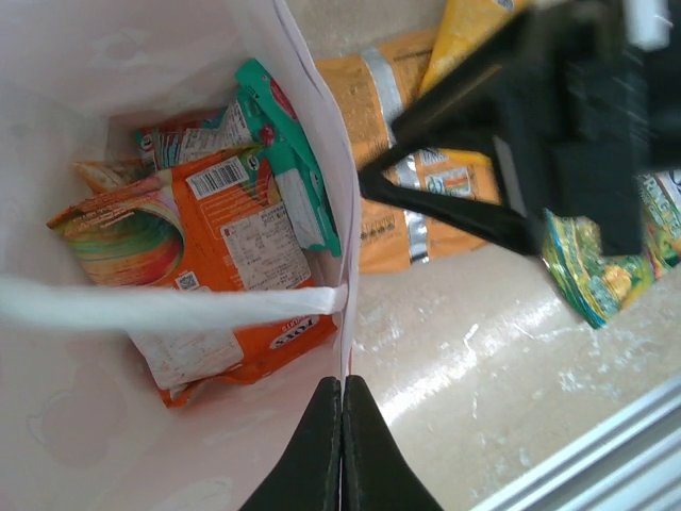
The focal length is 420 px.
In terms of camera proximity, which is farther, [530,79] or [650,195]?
[650,195]

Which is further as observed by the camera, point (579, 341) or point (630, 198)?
point (579, 341)

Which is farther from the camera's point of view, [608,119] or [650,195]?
[650,195]

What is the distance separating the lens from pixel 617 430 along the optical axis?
0.380 metres

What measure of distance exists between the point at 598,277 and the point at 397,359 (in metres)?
0.181

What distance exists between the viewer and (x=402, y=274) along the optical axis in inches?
13.89

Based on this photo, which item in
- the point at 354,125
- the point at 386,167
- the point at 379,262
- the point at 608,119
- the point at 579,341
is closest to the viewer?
the point at 608,119

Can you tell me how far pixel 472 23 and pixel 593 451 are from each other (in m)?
0.386

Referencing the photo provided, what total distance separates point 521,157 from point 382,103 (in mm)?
204

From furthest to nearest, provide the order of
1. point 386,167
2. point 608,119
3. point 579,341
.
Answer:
1. point 579,341
2. point 386,167
3. point 608,119

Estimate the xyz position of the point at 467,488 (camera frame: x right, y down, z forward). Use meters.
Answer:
(0.118, 0.211, 0.370)

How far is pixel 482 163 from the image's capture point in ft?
1.087

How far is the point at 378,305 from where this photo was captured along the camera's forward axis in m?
0.353

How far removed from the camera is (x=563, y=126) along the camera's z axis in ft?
0.380

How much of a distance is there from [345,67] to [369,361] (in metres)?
0.236

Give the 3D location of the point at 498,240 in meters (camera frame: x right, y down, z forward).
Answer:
(0.059, -0.005, 0.152)

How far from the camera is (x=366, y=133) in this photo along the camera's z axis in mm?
308

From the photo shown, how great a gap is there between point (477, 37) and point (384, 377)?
28.0 cm

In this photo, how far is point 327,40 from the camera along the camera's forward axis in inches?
13.24

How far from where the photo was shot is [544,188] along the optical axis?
0.127m

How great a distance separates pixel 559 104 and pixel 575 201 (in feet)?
0.093

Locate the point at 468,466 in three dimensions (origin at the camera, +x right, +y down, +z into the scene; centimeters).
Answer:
(11.9, 19.2, 36.9)

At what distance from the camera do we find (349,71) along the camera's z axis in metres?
0.307
